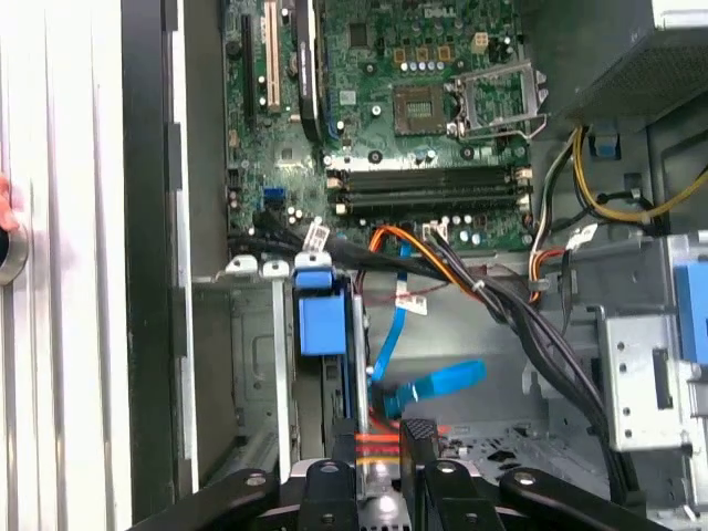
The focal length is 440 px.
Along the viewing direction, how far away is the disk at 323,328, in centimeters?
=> 20.7
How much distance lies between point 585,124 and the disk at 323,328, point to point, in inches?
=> 10.9
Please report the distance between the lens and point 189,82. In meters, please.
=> 0.220
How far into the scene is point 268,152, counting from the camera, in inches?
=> 14.0
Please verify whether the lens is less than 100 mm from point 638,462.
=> Nope
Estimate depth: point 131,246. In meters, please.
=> 0.192
